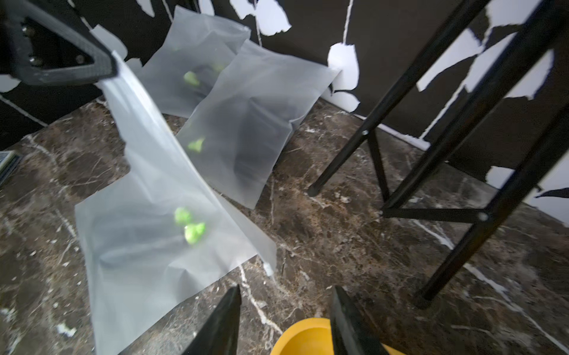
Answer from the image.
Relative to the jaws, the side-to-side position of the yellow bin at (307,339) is 26 millimeters right.
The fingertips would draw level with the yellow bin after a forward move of 58 millimeters.
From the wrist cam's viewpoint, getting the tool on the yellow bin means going down.
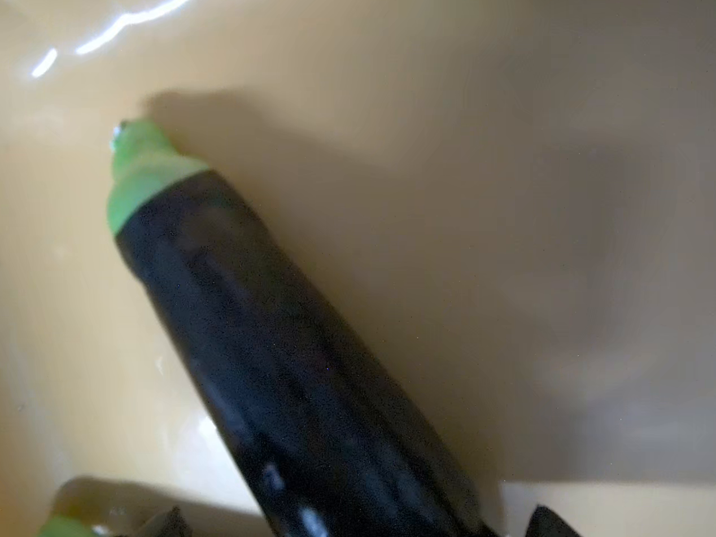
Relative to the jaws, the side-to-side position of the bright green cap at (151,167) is 46 millimeters left.
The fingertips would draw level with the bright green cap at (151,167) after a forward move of 28 millimeters.
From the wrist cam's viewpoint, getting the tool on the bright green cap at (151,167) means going up.
